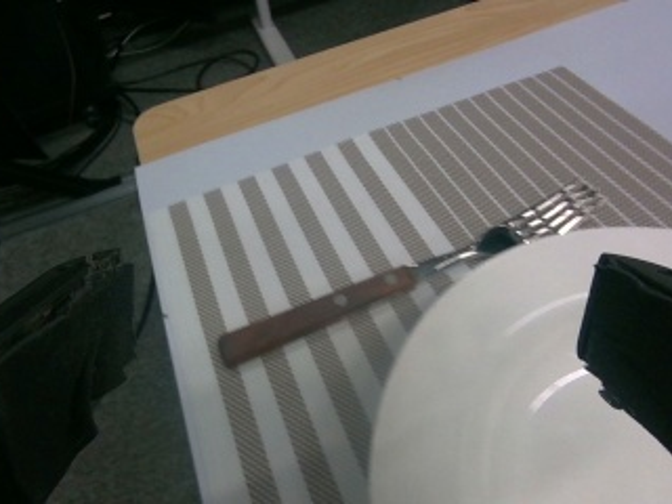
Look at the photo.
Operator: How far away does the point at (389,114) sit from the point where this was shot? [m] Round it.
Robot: Approximately 0.31 m.
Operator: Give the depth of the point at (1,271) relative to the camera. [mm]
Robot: Approximately 1049 mm.
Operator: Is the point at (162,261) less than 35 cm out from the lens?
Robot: Yes.
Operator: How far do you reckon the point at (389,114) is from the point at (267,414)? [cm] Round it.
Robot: Approximately 21 cm.
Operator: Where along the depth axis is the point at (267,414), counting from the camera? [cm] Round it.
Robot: Approximately 20 cm.
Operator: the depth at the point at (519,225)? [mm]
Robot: Approximately 247 mm.
